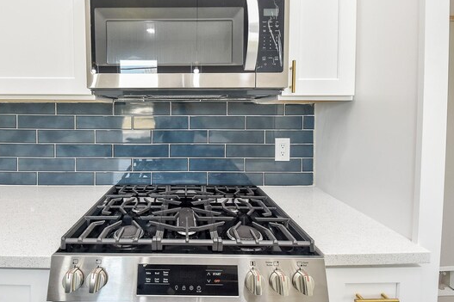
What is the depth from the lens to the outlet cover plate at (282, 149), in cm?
150.4
